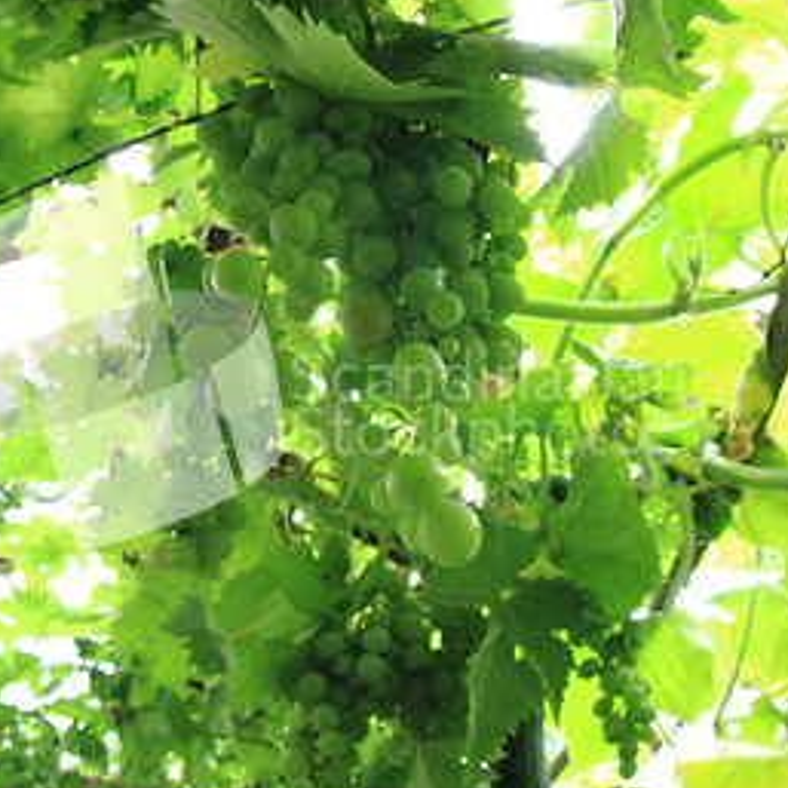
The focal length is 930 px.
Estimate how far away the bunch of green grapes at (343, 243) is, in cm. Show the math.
Endpoints: (199, 140), (526, 252)
Real size ≈ 15.4 cm
Apparent size = √((526 − 199)² + (252 − 140)²) = 346 px
Distance from the camera = focal length × real size ÷ apparent size = 930 × 15.4 ÷ 346 = 41.4 cm
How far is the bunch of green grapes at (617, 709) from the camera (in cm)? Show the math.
Endpoints: (600, 630), (632, 776)
Real size ≈ 11.3 cm
Apparent size = √((632 − 600)² + (776 − 630)²) = 149 px
Distance from the camera = focal length × real size ÷ apparent size = 930 × 11.3 ÷ 149 = 70.5 cm
